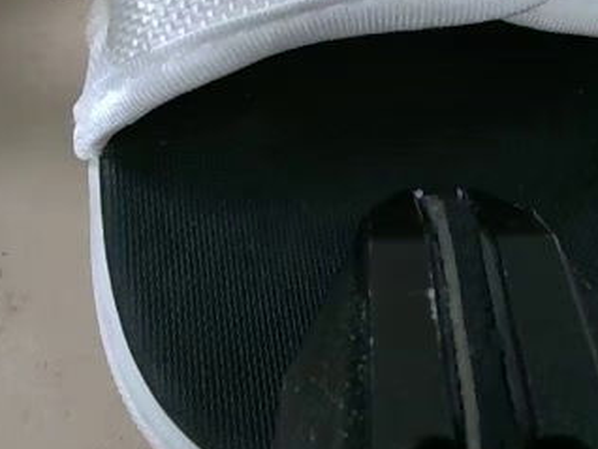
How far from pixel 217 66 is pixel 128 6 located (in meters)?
0.015

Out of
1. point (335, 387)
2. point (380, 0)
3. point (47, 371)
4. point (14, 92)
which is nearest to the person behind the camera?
point (335, 387)

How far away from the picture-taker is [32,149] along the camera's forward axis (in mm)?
130

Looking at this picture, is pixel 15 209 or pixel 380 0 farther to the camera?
pixel 15 209

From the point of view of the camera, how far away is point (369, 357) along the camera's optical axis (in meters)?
0.062

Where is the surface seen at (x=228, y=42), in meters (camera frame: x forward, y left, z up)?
(0.089, 0.009, 0.022)

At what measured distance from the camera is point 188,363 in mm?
101

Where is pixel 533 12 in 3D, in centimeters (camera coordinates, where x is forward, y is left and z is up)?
(9.9, -3.3, 3.0)

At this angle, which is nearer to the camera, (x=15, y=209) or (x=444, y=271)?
(x=444, y=271)

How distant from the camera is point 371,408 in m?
0.059

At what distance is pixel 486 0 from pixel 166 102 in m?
0.047

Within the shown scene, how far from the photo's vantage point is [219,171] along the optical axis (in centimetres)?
10.4

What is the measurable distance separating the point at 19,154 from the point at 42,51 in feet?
0.077

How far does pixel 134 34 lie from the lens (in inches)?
3.71

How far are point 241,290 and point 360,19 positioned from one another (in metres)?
0.038

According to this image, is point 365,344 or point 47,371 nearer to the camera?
point 365,344

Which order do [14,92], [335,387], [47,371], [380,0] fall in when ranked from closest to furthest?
[335,387]
[380,0]
[47,371]
[14,92]

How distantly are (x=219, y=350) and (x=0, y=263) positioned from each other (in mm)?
43

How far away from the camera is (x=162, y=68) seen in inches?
3.61

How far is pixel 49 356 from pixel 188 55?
51 mm

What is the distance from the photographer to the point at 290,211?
0.332 ft

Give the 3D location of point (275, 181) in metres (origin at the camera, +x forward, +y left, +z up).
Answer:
(0.102, 0.003, 0.006)

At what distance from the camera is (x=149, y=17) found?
93 mm
